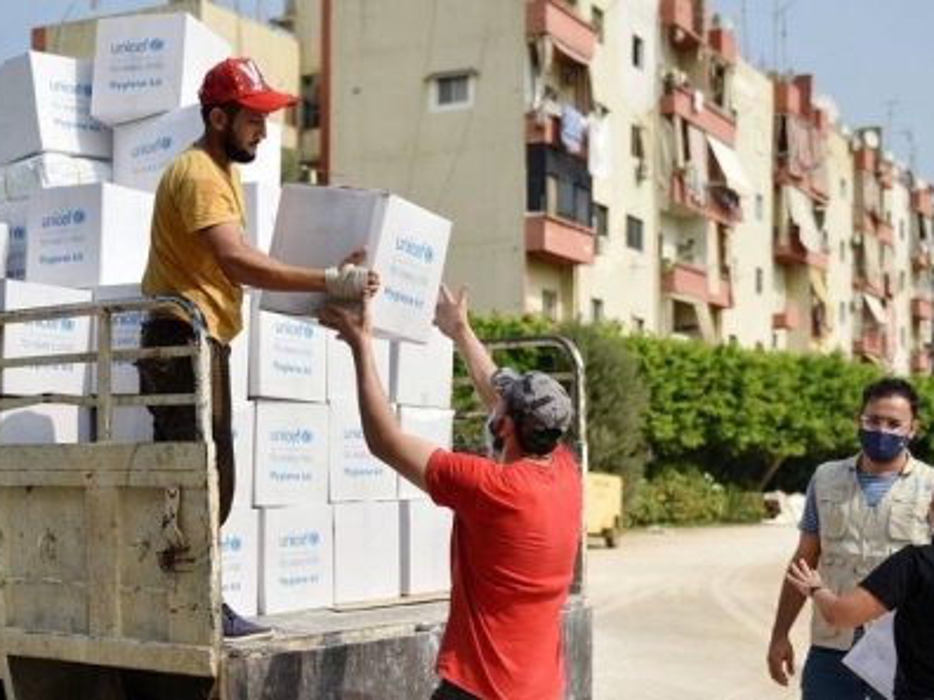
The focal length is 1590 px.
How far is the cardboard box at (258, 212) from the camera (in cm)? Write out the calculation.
Opposite edges: (262, 181), (262, 251)
Real span ≈ 25.0 cm
Span in pixels = 251 - 181 = 70 px
Distance from the camera = focal length · real span / span in pixels = 1590 · 25.0 / 70 = 567.9 cm
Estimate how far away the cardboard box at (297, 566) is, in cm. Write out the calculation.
Opposite edges: (297, 506), (297, 611)
Real span ≈ 36.4 cm
Span in pixels = 611 - 506 = 105 px
Distance from the camera = focal length · real span / span in pixels = 1590 · 36.4 / 105 = 551.2 cm
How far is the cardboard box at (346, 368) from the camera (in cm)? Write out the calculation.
Opposite edges: (334, 331), (334, 401)
Real span ≈ 24.9 cm
Span in pixels = 401 - 331 = 70 px
Distance from the camera = focal length · real span / span in pixels = 1590 · 24.9 / 70 = 565.6 cm
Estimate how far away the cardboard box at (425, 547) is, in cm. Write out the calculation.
Opposite edges: (424, 497), (424, 595)
Real span ≈ 37.9 cm
Span in pixels = 595 - 497 = 98 px
Distance from the camera = focal length · real span / span in pixels = 1590 · 37.9 / 98 = 614.9 cm
